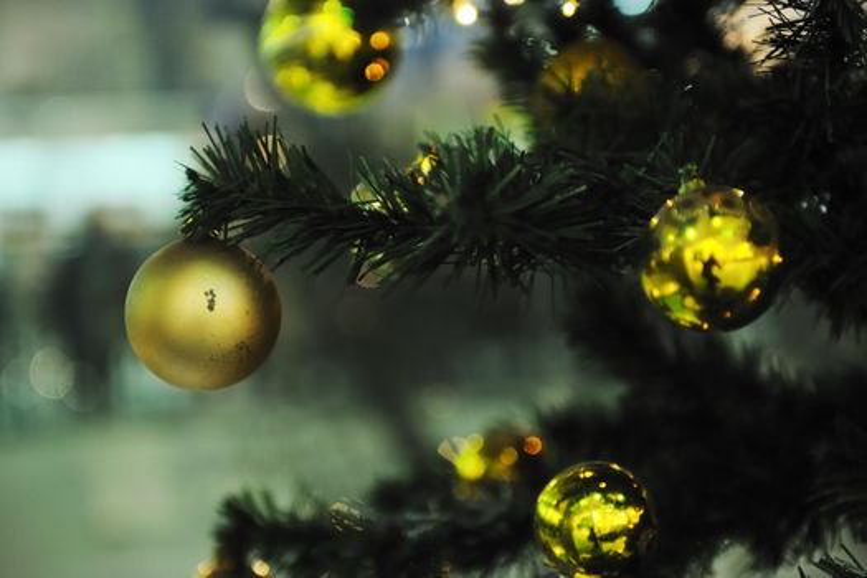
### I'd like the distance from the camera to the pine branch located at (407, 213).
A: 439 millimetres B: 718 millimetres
B

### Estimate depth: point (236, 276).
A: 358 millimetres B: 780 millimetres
B

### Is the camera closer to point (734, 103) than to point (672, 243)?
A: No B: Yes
A

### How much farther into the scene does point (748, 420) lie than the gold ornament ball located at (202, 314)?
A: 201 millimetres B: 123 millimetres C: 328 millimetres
A

